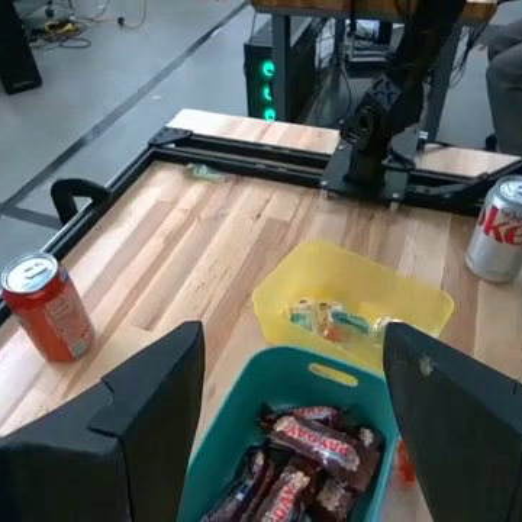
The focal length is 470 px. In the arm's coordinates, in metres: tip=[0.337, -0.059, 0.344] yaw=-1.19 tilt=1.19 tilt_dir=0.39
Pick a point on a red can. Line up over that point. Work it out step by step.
Red can: at (42, 299)
Where the gripper would land: below the image
Error right in the image ≈ -0.229 m
Error up in the image ≈ 0.250 m
Image right, in the arm's axes = (cos(yaw), sin(yaw)) = (cos(-1.19), sin(-1.19)) = (0.372, -0.928)
Image up, in the arm's axes = (-sin(yaw), cos(yaw)) = (0.928, 0.372)
Move = error right × image right + error up × image up = -0.229 × (0.372, -0.928) + 0.250 × (0.928, 0.372) = (0.147, 0.306) m
Target = tip + move = (0.337, -0.059) + (0.147, 0.306) = (0.484, 0.247) m
Length of the move = √(0.147² + 0.306²) = 0.339 m
Lined up before moving (within 0.02 m)? 0.339 ≥ 0.02, so no
